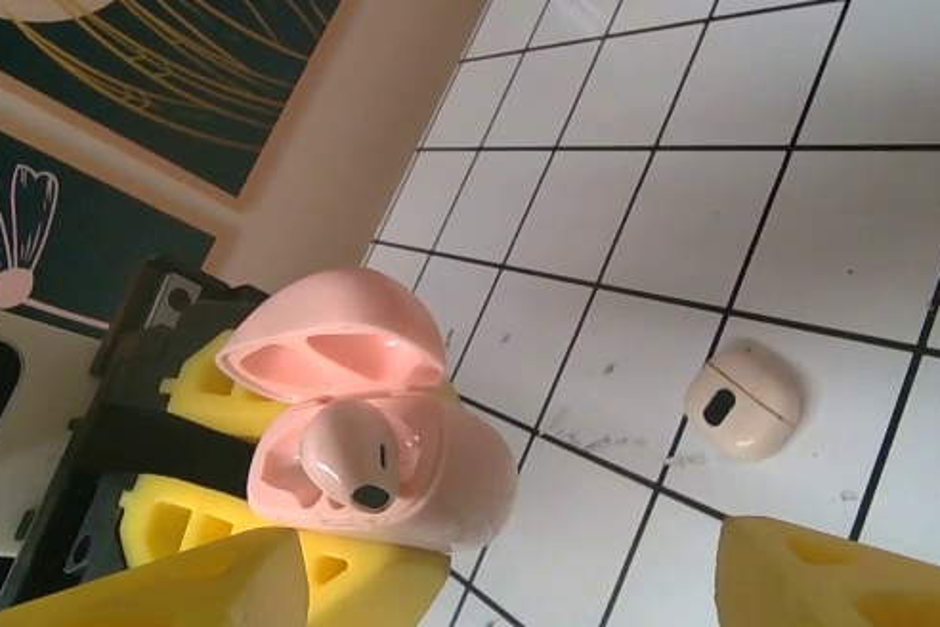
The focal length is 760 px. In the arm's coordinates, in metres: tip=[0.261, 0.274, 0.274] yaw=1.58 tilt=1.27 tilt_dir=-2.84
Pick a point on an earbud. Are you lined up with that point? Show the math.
Earbud: pixel (344, 463)
Going straight down, the gripper lands: below the image
Error right in the image ≈ -0.022 m
Error up in the image ≈ 0.017 m
Image right, in the arm's axes = (cos(yaw), sin(yaw)) = (cos(1.58), sin(1.58)) = (-0.009, 1.000)
Image up, in the arm's axes = (-sin(yaw), cos(yaw)) = (-1.000, -0.009)
Move = error right × image right + error up × image up = -0.022 × (-0.009, 1.000) + 0.017 × (-1.000, -0.009) = (-0.017, -0.022) m
Target = tip + move = (0.261, 0.274) + (-0.017, -0.022) = (0.244, 0.252) m
Distance to move = √((-0.017)² + (-0.022)²) = 0.028 m
Lined up (within 0.02 m)? 0.028 ≥ 0.02, so no
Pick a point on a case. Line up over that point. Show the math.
Case: pixel (434, 476)
Going straight down, the gripper lands: below the image
Error right in the image ≈ -0.019 m
Error up in the image ≈ 0.018 m
Image right, in the arm's axes = (cos(yaw), sin(yaw)) = (cos(1.58), sin(1.58)) = (-0.009, 1.000)
Image up, in the arm's axes = (-sin(yaw), cos(yaw)) = (-1.000, -0.009)
Move = error right × image right + error up × image up = -0.019 × (-0.009, 1.000) + 0.018 × (-1.000, -0.009) = (-0.018, -0.019) m
Target = tip + move = (0.261, 0.274) + (-0.018, -0.019) = (0.243, 0.255) m
Distance to move = √((-0.018)² + (-0.019)²) = 0.026 m
Lined up already (within 0.02 m)? 0.026 ≥ 0.02, so no
